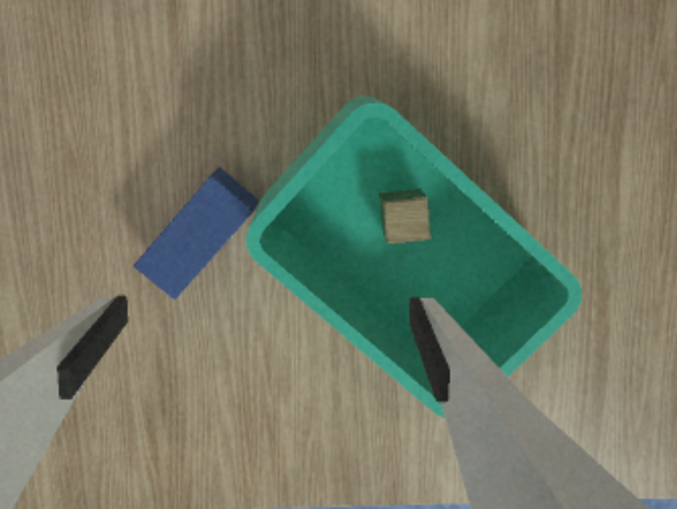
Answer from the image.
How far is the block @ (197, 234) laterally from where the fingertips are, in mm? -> left by 63mm
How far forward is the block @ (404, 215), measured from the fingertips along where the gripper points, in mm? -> 245mm
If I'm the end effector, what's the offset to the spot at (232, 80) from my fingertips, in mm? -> left by 45mm, then up by 38mm, then forward by 276mm
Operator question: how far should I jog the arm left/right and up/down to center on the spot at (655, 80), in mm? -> right by 223mm, then up by 38mm
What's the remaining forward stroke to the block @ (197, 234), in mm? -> 242mm
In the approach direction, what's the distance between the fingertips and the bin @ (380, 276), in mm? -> 272mm
